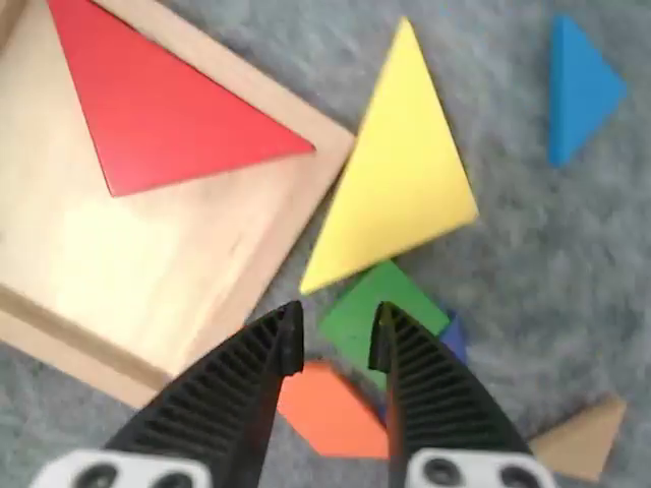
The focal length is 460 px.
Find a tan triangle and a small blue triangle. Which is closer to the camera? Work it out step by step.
Tan triangle: at (580, 442), depth: about 17.9 cm
Small blue triangle: at (580, 86), depth: about 15.5 cm
Comparison: 15.5 < 17.9
Closer to the camera: small blue triangle
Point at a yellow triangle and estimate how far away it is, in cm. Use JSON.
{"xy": [401, 194], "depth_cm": 15.7}
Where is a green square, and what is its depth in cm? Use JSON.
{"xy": [407, 299], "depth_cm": 16.5}
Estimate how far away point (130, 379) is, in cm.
16.5
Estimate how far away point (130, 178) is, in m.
0.151
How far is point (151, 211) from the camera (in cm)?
16.0
